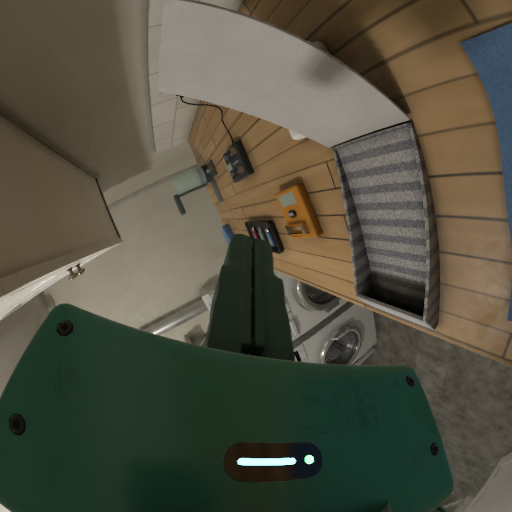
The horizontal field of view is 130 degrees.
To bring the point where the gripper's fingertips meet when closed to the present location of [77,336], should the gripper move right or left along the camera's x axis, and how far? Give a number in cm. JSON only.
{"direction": "left", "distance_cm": 3.2}

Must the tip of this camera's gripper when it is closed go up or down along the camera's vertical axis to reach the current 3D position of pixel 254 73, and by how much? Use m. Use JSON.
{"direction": "up", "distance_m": 0.142}

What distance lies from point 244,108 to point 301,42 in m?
0.117

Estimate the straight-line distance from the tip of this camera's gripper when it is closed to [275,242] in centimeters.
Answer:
44.8

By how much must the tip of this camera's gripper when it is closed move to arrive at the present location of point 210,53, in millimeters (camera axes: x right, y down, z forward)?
(-30, -147, -21)

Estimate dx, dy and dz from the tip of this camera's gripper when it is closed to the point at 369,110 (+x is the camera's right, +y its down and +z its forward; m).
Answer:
(0.111, -0.123, 0.016)

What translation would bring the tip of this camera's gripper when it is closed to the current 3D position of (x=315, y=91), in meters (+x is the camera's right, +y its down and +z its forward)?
(0.058, -0.133, 0.012)

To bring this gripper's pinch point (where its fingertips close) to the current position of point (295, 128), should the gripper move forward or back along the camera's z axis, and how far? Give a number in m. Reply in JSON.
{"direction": "forward", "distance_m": 0.091}

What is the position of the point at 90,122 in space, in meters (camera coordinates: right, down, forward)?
(-0.422, -0.341, 0.396)

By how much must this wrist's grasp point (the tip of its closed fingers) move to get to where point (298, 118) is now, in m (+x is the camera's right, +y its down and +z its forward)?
(0.051, -0.138, 0.066)

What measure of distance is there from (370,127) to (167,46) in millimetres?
206

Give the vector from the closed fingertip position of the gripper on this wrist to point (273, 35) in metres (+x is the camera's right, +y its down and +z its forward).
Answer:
(0.017, -0.136, -0.045)

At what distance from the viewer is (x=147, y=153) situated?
2.835 feet

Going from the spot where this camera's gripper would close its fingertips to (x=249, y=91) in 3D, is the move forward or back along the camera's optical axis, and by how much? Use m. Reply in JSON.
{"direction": "forward", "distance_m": 0.030}

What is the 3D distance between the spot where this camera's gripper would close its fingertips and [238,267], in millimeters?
53

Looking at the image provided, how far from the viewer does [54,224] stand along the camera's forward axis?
327mm

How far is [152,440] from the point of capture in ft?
0.085

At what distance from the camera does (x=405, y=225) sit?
0.735 feet

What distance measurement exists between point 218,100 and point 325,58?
0.411ft

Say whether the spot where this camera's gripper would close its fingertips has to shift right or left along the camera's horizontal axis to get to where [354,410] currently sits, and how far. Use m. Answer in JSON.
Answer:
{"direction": "right", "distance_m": 0.028}
